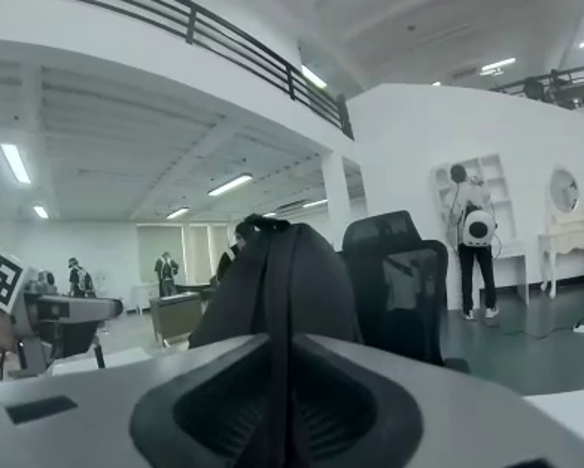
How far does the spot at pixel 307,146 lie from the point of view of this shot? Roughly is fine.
About 111 inches
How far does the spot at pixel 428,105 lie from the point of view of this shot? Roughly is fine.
About 113 inches
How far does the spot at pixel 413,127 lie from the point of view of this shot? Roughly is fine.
About 120 inches
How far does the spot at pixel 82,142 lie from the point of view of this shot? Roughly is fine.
About 78 inches
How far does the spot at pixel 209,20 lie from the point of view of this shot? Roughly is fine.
About 71 inches
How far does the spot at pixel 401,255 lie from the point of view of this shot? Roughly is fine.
About 35 inches
